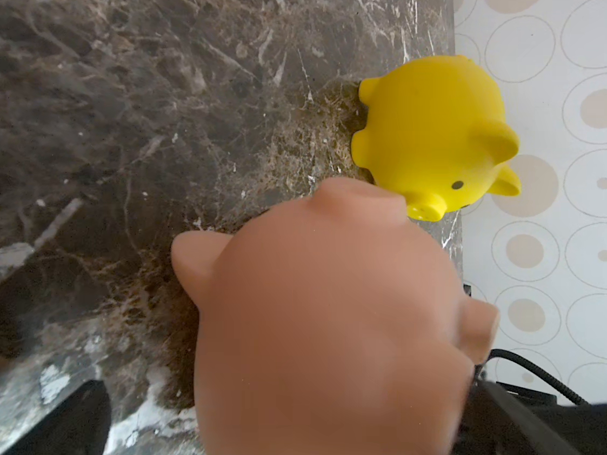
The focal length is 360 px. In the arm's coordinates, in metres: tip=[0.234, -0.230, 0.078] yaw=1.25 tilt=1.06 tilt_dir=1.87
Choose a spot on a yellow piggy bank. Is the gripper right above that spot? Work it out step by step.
Yellow piggy bank: at (435, 145)
Going straight down, the gripper lands at: (283, 399)
Gap right in the image ≈ 0.174 m
Gap up in the image ≈ 0.092 m
Image right, in the arm's axes = (cos(yaw), sin(yaw)) = (cos(1.25), sin(1.25)) = (0.315, 0.949)
Image up, in the arm's axes = (-sin(yaw), cos(yaw)) = (-0.949, 0.315)
Move = gap right * image right + gap up * image up = 0.174 * (0.315, 0.949) + 0.092 * (-0.949, 0.315) = (-0.032, 0.194) m
New position = tip + move = (0.234, -0.230) + (-0.032, 0.194) = (0.202, -0.036) m
Length of the move = sqrt((-0.032)^2 + 0.194^2) = 0.197 m
Lined up (within 0.02 m)? 0.197 >= 0.02, so no
